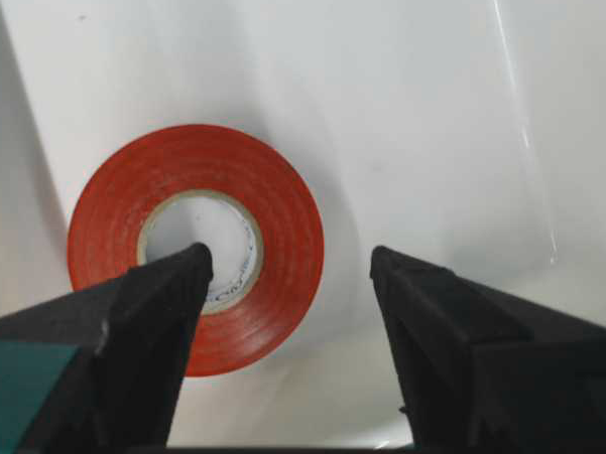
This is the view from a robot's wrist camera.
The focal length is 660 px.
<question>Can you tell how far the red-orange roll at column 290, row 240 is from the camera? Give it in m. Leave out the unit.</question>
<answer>0.198</answer>
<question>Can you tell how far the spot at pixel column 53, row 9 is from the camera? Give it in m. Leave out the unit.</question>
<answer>0.198</answer>
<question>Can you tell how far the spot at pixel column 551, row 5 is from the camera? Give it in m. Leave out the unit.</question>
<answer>0.221</answer>
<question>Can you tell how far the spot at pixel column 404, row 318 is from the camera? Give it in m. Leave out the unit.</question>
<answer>0.125</answer>
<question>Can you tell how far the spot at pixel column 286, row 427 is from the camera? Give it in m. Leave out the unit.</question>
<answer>0.217</answer>
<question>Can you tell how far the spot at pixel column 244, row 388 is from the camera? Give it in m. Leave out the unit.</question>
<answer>0.214</answer>
